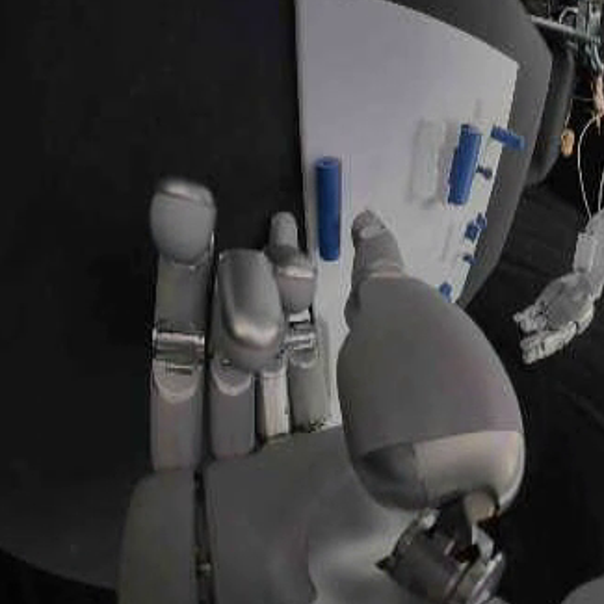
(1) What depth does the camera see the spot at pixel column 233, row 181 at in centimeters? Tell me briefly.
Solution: Estimated at 11.7 centimetres.
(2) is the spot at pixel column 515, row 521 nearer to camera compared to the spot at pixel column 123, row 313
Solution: No
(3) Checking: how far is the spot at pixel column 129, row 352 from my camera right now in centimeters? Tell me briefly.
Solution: Somewhere near 12.7 centimetres.
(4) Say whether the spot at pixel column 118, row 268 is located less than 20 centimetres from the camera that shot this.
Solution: Yes
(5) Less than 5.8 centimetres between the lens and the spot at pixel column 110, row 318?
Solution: No
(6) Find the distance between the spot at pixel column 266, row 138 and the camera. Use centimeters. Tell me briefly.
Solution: Approximately 11.5 centimetres.
